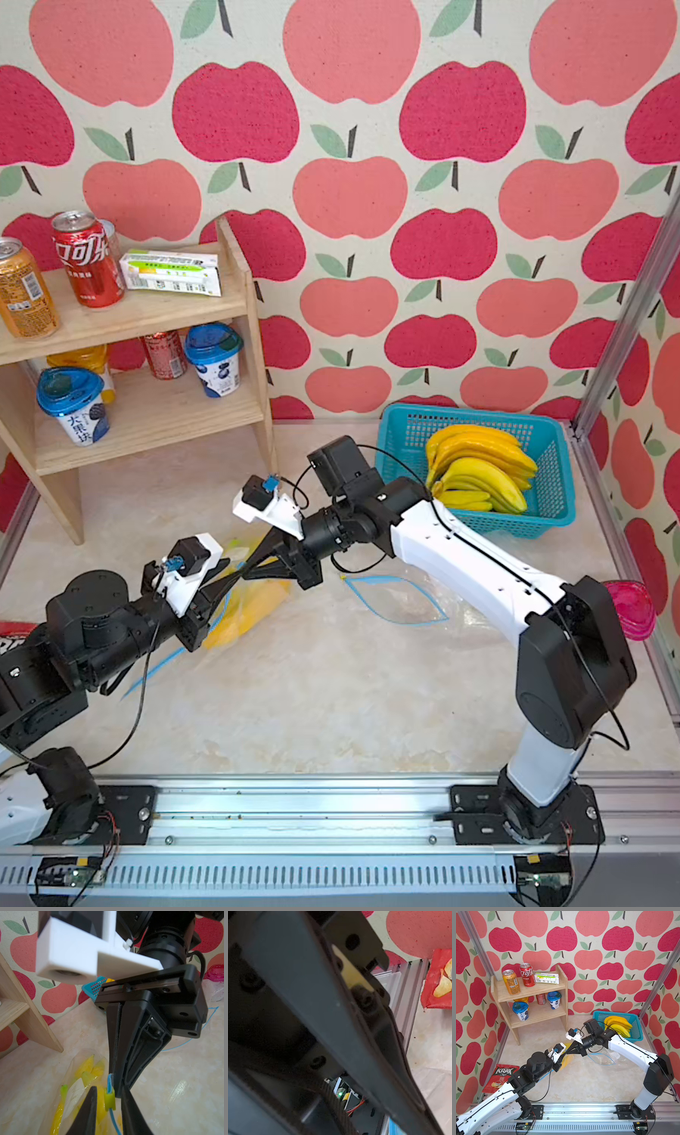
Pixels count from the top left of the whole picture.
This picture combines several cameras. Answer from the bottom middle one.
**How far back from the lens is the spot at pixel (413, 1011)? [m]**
~0.553m

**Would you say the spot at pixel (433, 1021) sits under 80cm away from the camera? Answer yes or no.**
yes

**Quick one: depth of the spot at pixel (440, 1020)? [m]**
~0.493m

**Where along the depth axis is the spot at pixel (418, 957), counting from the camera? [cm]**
~66.3cm

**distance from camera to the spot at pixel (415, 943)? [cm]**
~64.2cm

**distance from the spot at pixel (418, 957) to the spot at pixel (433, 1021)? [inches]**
~8.3in

